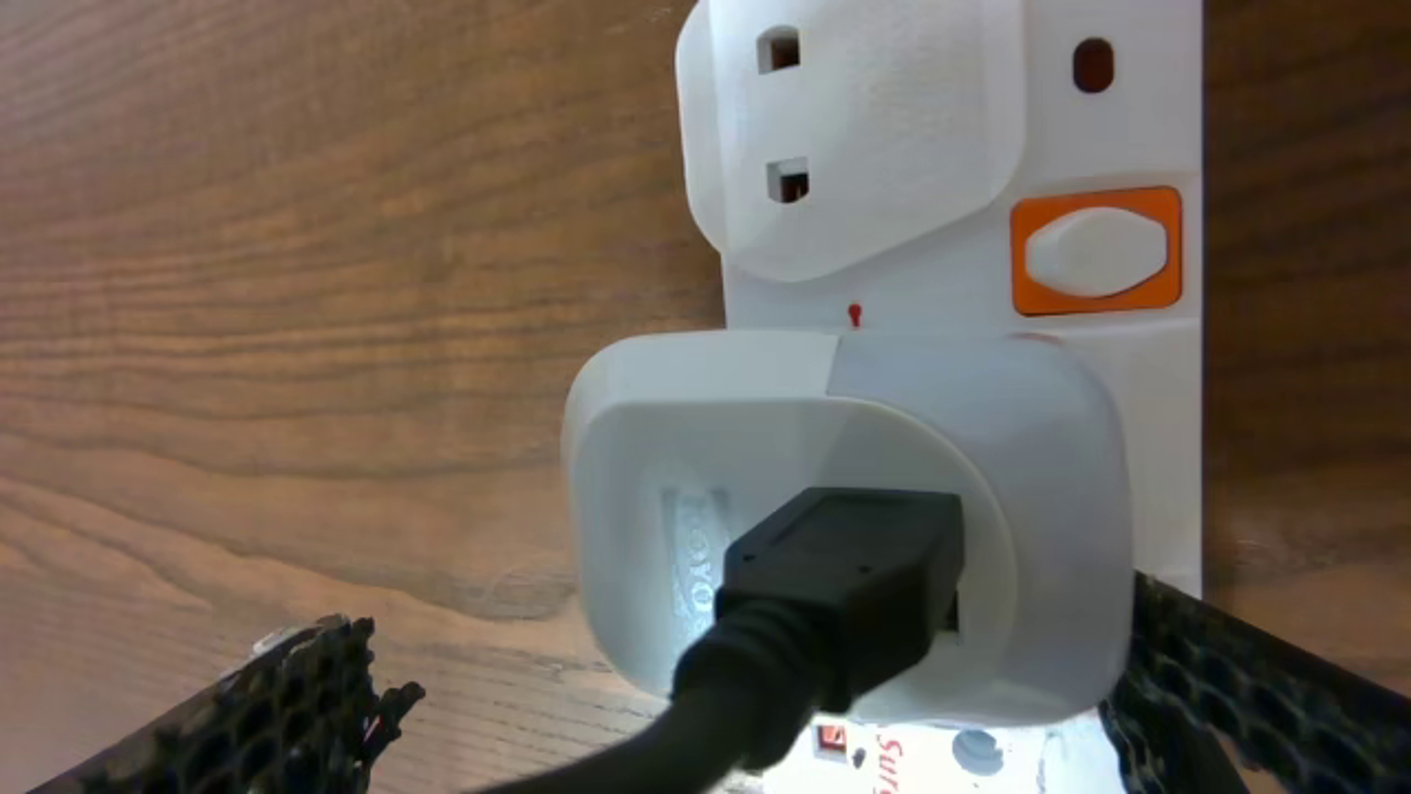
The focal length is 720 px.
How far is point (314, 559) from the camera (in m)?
0.206
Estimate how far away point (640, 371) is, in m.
0.087
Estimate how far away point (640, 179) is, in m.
0.145
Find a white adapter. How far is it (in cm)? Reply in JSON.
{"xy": [942, 144], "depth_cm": 9.3}
